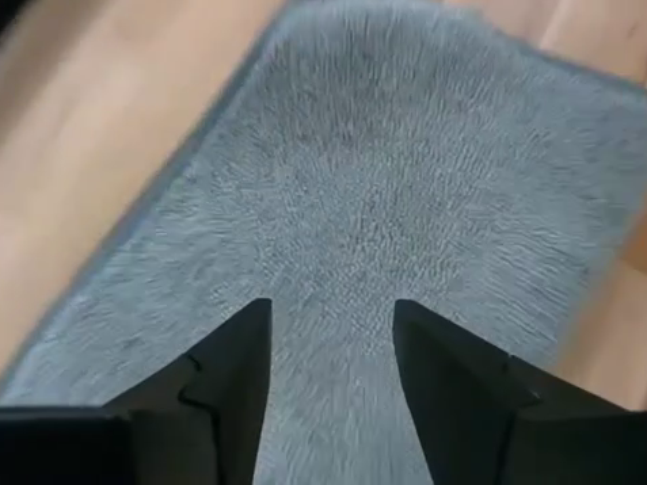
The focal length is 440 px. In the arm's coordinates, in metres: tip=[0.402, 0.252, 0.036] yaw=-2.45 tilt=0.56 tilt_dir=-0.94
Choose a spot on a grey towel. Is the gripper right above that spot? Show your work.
Grey towel: pixel (415, 164)
Going straight down, the gripper lands at: (326, 327)
Offset right in the image: about 0.034 m
Offset up in the image: about 0.058 m
Image right, in the arm's axes = (cos(yaw), sin(yaw)) = (cos(-2.45), sin(-2.45)) = (-0.770, -0.638)
Image up, in the arm's axes = (-sin(yaw), cos(yaw)) = (0.638, -0.770)
Move = offset right * image right + offset up * image up = 0.034 * (-0.770, -0.638) + 0.058 * (0.638, -0.770) = (0.011, -0.066) m
Goal = tip + move = (0.402, 0.252) + (0.011, -0.066) = (0.413, 0.186) m
Length of the move = sqrt(0.011^2 + (-0.066)^2) = 0.067 m
Lined up (within 0.02 m)? 0.067 >= 0.02, so no
